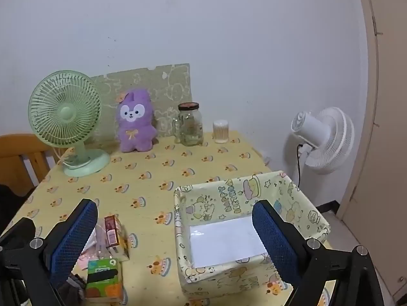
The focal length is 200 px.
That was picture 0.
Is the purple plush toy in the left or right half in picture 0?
left
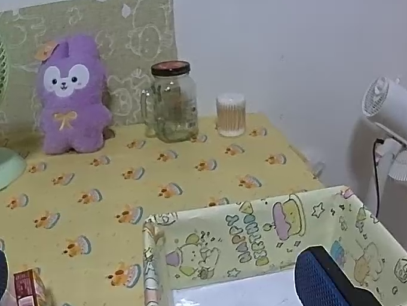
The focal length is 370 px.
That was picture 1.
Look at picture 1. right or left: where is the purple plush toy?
left
